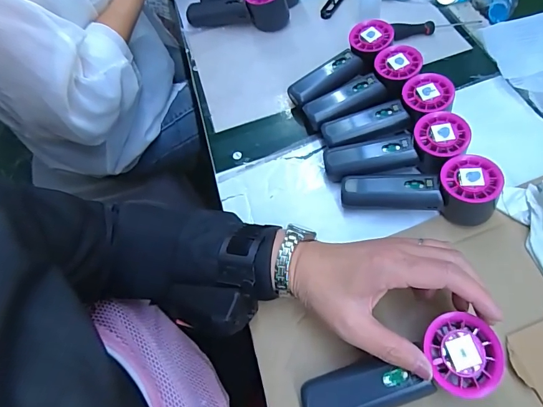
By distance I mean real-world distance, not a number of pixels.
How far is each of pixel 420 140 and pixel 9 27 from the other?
444 mm

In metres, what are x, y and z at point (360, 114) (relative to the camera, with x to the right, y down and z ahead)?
(0.105, -0.105, 0.424)

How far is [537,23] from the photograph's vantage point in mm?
446

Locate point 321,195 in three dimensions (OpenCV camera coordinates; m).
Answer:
(0.058, -0.011, 0.421)

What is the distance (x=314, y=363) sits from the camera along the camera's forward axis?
1.146 feet

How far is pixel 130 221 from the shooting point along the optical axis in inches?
15.05

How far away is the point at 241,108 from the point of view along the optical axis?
499 mm

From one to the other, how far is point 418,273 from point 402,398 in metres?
0.100

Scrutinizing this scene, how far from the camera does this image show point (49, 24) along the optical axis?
42.8 centimetres

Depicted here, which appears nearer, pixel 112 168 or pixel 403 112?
pixel 403 112

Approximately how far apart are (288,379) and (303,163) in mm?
224

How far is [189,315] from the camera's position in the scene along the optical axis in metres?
0.343

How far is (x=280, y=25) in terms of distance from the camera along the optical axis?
56.3 cm

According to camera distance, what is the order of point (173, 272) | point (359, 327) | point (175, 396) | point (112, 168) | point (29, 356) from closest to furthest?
point (29, 356)
point (359, 327)
point (173, 272)
point (175, 396)
point (112, 168)

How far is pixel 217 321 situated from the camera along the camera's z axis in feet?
1.055

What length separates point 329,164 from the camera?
0.408 meters

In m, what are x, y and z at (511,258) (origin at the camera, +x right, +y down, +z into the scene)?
(0.238, 0.054, 0.356)

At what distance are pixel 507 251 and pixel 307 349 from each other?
217 millimetres

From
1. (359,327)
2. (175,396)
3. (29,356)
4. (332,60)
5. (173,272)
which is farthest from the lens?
(332,60)

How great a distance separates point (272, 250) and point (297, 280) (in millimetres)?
34

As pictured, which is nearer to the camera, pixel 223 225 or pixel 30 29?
pixel 223 225

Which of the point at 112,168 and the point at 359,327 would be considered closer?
the point at 359,327

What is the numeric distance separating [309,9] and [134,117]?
336 millimetres
